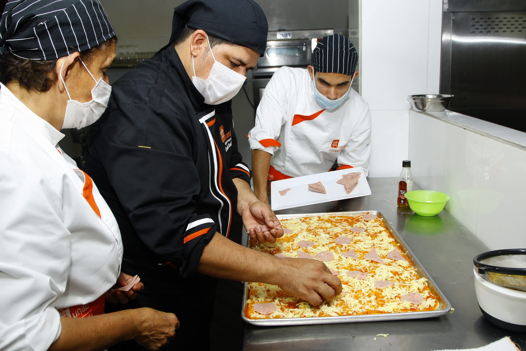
What's the depth to the second white face mask at (88, 108)? Reply in plain English.
=> Measured from the camera, the second white face mask at (88, 108) is 106.7 centimeters away.
Checking: how far is the large metal baking tray at (358, 318) from my camera right now? Reply in plain English.
=> The distance from the camera to the large metal baking tray at (358, 318) is 113.3 centimeters.
